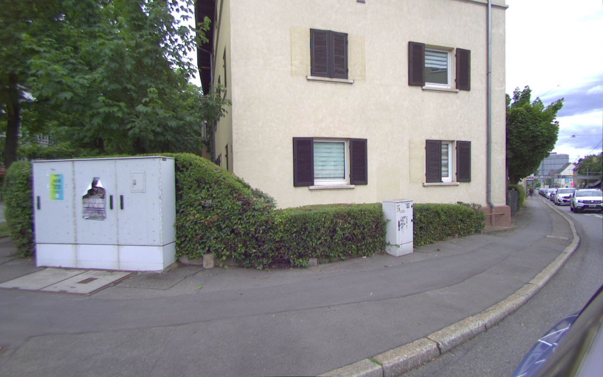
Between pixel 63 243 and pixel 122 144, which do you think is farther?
pixel 122 144

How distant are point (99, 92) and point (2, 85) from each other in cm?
544

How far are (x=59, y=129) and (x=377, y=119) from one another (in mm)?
7739

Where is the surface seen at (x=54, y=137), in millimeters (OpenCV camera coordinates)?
(-4678, -888, 6008)

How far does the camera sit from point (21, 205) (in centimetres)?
537

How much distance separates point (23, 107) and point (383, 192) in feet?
37.6

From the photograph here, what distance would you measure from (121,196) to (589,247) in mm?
10498

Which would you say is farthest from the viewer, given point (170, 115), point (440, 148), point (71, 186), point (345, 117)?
point (440, 148)

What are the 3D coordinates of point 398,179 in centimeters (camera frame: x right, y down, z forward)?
(309, -15, 951)

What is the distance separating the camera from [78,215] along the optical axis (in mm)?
4984

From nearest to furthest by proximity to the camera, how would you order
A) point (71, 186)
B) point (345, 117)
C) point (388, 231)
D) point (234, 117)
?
point (71, 186) → point (388, 231) → point (234, 117) → point (345, 117)

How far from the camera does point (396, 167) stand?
9.50 m

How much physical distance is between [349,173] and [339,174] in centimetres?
27

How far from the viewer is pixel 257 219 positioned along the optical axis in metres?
4.80

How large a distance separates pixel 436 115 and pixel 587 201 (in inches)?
678

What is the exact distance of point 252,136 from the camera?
8186 mm

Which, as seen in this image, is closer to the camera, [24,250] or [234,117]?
[24,250]

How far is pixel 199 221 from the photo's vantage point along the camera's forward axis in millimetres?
4903

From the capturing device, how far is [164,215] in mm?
4755

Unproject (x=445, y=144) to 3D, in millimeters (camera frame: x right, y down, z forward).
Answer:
(4869, -1292, 10259)

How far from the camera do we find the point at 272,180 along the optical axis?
8.35m

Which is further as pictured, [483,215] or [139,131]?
[483,215]

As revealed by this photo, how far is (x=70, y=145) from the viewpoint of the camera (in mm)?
15935
